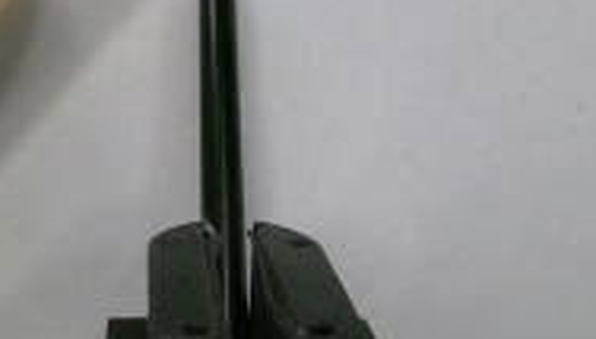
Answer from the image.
i need the depth for the surface at <439, 93> -> Roughly 145 mm
How far would I have to move to get from the surface at <134, 258> to the surface at <439, 93> in a straight line? -> Roughly 68 mm
For this image, determine the depth of the surface at <87, 93>. -> Roughly 136 mm
